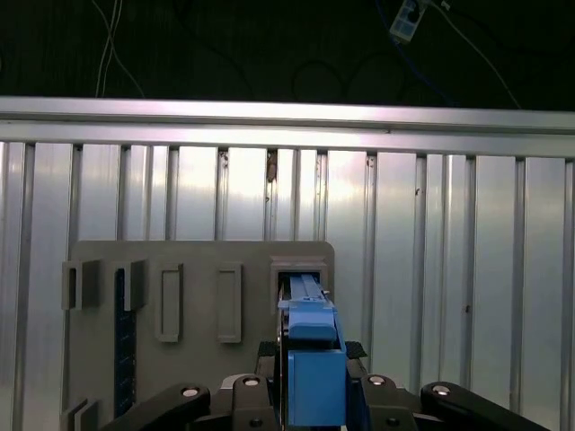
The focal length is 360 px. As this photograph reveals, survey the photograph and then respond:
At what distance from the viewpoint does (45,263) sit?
11.36 inches

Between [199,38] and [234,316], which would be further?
[199,38]

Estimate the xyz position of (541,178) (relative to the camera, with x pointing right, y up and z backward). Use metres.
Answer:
(0.207, 0.033, -0.285)

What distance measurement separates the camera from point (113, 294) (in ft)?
0.914

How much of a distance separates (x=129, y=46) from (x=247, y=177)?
1.117m

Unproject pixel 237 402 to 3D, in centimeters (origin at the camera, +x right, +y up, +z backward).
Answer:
(-1.3, -5.1, -9.8)

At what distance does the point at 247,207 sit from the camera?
0.287 meters

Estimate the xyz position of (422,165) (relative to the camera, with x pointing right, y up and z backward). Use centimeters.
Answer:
(11.2, 4.4, -29.0)

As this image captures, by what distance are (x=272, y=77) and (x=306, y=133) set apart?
92.8 centimetres

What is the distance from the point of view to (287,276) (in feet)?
0.791

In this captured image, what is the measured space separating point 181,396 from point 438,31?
1.316 metres

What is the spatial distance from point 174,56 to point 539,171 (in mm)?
1136

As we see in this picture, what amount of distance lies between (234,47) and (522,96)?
0.934 metres

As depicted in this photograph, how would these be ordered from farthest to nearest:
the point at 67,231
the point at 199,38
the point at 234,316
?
the point at 199,38, the point at 67,231, the point at 234,316

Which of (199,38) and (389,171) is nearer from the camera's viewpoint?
(389,171)

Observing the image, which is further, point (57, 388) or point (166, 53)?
point (166, 53)

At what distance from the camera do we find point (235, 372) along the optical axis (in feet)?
0.901

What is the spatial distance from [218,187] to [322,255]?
0.330 feet

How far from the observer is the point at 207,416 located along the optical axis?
101 mm

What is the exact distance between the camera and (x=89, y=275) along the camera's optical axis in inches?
10.45

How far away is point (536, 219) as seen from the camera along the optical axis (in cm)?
28.5

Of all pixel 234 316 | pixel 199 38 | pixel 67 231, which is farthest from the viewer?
pixel 199 38

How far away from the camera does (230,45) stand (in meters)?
1.138
